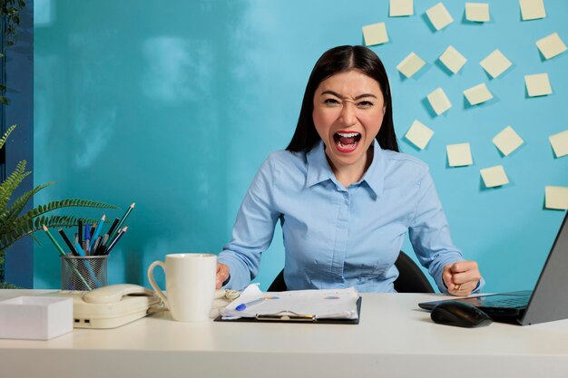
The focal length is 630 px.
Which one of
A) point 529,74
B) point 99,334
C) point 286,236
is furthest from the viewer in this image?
point 529,74

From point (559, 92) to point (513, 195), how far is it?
416 mm

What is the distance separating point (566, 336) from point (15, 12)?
2121 millimetres

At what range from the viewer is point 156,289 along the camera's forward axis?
0.99 metres

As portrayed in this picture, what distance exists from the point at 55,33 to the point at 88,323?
1.92m

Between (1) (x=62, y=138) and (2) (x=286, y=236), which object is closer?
(2) (x=286, y=236)

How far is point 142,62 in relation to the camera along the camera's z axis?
8.11 ft

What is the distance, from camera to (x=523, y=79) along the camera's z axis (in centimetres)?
234

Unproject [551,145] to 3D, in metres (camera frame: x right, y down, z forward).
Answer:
(0.99, -0.16, 2.33)

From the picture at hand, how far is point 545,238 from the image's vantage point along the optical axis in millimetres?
2328

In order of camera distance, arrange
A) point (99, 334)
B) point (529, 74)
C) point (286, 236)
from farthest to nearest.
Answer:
point (529, 74), point (286, 236), point (99, 334)

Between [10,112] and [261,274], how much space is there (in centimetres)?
118

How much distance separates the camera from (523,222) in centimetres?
234

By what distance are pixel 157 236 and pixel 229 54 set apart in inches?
30.0

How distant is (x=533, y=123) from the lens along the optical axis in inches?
92.0

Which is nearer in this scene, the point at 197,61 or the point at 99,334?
the point at 99,334

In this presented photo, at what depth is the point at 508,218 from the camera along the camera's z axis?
235cm

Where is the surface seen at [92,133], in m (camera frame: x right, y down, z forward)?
(-0.76, -0.22, 2.50)

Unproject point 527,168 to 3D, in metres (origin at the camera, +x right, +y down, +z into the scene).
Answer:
(0.91, -0.08, 2.33)

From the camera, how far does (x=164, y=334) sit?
842mm

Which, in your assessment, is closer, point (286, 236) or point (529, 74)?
point (286, 236)

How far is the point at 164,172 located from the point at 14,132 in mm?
622

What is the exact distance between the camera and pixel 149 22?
247cm
